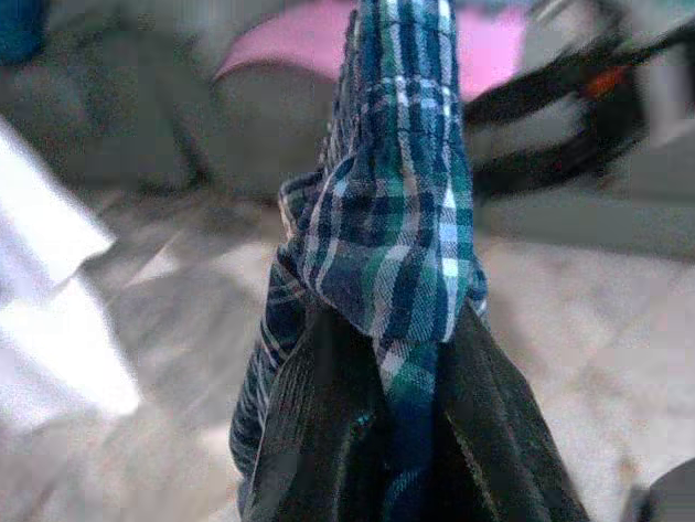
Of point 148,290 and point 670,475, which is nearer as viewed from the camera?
point 670,475

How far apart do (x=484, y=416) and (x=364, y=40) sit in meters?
0.066

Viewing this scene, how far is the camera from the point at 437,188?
2.69 inches

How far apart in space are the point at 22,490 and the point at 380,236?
3.306 ft

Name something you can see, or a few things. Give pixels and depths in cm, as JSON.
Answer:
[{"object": "plaid cloth", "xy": [398, 216], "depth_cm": 6.8}]

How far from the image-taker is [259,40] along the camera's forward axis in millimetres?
831

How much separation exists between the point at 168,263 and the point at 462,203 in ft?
3.699

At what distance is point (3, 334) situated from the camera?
698 millimetres

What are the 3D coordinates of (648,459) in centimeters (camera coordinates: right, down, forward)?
(51.1, 33.8, 74.9)

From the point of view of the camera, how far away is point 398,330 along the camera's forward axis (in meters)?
0.060

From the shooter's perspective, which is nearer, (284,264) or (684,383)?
(284,264)

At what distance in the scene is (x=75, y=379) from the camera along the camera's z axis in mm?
806

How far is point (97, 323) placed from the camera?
803mm

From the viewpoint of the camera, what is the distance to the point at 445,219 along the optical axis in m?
0.066

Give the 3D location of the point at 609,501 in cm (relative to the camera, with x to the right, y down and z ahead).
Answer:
(42.3, 38.9, 71.1)

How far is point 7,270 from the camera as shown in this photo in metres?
0.665

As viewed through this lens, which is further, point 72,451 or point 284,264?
point 72,451
